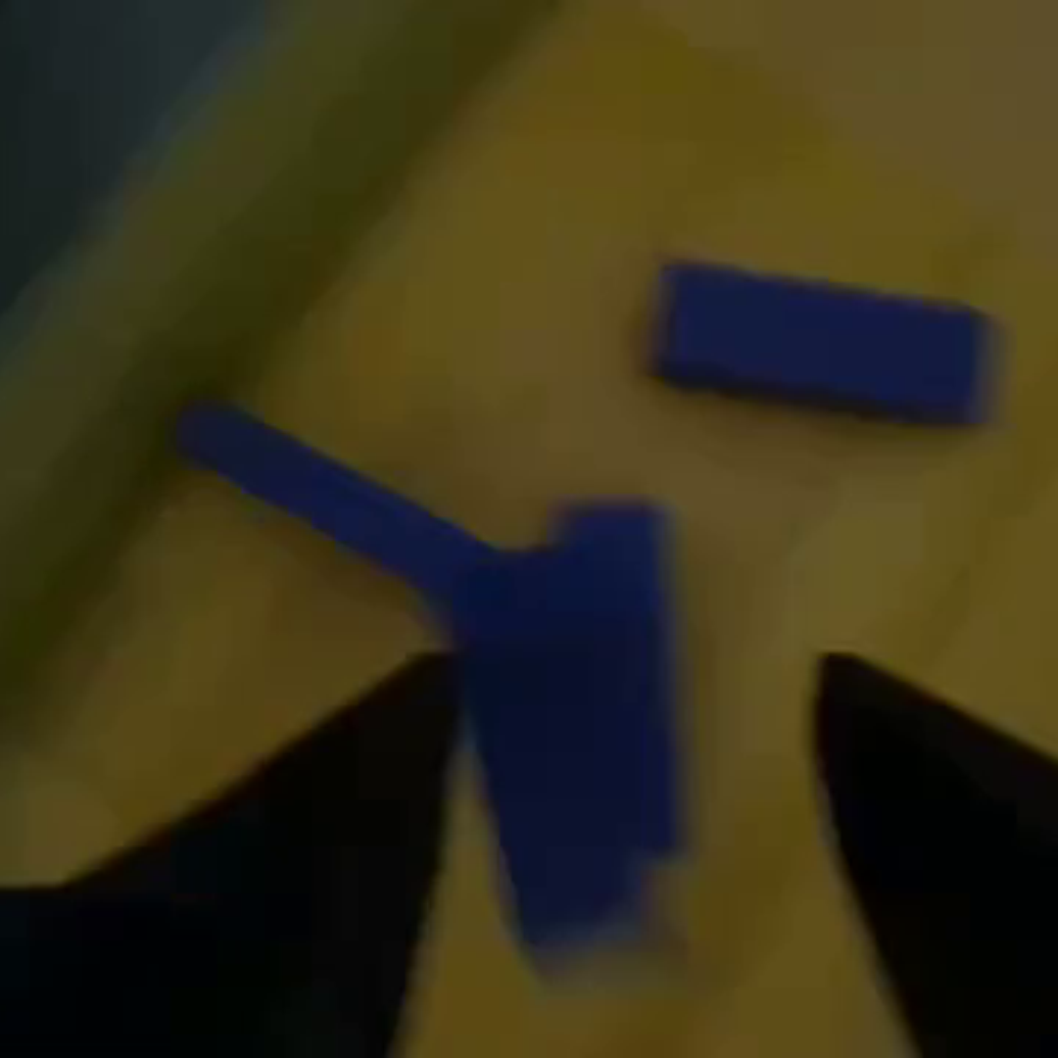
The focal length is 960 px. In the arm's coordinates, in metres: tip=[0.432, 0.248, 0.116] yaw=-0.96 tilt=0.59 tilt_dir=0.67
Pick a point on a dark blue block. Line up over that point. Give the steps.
Dark blue block: pixel (571, 706)
Going straight down, the gripper lands at: (622, 732)
Offset right in the picture ≈ -0.010 m
Offset up in the picture ≈ 0.005 m
Picture right, in the arm's axes = (cos(yaw), sin(yaw)) = (cos(-0.96), sin(-0.96)) = (0.574, -0.819)
Picture up, in the arm's axes = (-sin(yaw), cos(yaw)) = (0.819, 0.574)
Move = offset right · picture right + offset up · picture up = -0.010 · (0.574, -0.819) + 0.005 · (0.819, 0.574) = (-0.002, 0.011) m
Goal = tip + move = (0.432, 0.248) + (-0.002, 0.011) = (0.430, 0.259) m
Distance to move = √((-0.002)² + 0.011²) = 0.011 m
Lined up to begin with (within 0.02 m)? 0.011 < 0.02, so yes
